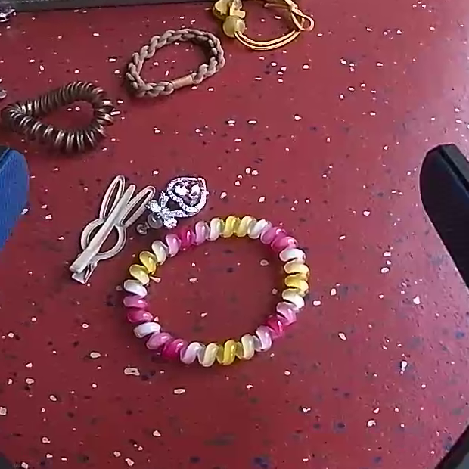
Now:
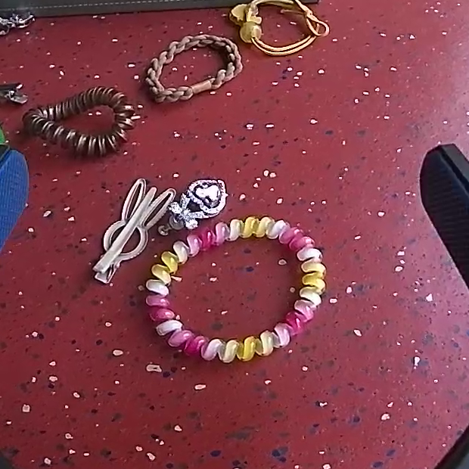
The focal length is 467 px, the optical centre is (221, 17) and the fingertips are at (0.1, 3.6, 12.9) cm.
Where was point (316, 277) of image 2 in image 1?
[299, 278]
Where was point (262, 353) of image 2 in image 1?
[243, 357]
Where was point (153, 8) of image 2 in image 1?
[135, 2]
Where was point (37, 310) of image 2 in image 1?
[13, 310]
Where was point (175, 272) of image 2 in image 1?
[154, 273]
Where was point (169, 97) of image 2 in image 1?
[149, 93]
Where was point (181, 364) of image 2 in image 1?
[160, 368]
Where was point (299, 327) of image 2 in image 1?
[281, 330]
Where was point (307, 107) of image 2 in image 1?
[291, 102]
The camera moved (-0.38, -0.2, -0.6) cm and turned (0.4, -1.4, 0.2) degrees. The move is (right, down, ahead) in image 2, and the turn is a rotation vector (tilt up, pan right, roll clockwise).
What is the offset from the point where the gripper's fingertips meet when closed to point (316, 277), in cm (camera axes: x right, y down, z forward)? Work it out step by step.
In image 1: (299, 278)
Lens distortion: too large to triangulate
Depth: about 16.1 cm
Right of the camera: about 3.7 cm
Down from the camera: about 10.3 cm
From the fingertips = (right, down, depth) - fingertips = (3.7, 10.3, 16.1) - (0.1, 3.6, 12.9) = (3.6, 6.7, 3.2) cm
Between the fingers? no
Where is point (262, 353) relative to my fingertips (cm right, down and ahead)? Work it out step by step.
In image 1: (243, 357)
Lens distortion: too large to triangulate
Depth: about 13.8 cm
Right of the camera: about 1.5 cm
Down from the camera: about 12.3 cm
From the fingertips = (right, down, depth) - fingertips = (1.5, 12.3, 13.8) - (0.1, 3.6, 12.9) = (1.4, 8.7, 0.9) cm
Between the fingers? no
